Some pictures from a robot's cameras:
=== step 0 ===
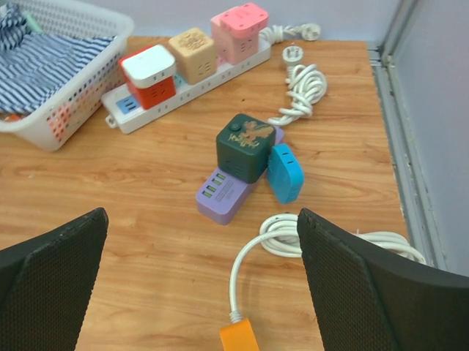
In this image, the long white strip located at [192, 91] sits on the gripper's left.
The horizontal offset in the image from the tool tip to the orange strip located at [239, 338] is thirty millimetres to the right.
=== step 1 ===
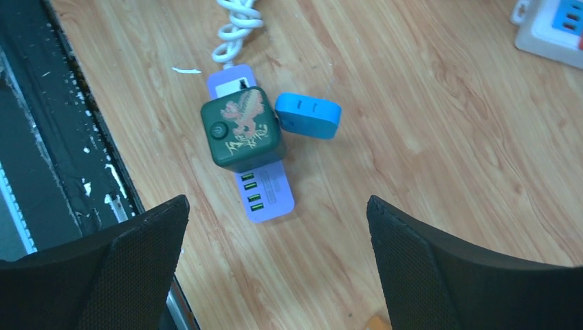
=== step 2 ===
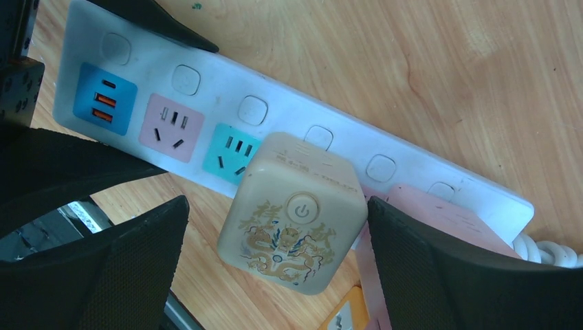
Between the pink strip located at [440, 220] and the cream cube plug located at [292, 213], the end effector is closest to the cream cube plug.
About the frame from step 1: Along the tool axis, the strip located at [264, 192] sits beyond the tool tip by eighty-five millimetres.
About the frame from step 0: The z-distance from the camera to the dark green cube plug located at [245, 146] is three hundred fifty-nine millimetres.
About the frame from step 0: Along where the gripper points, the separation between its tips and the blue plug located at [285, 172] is one hundred forty-six millimetres.
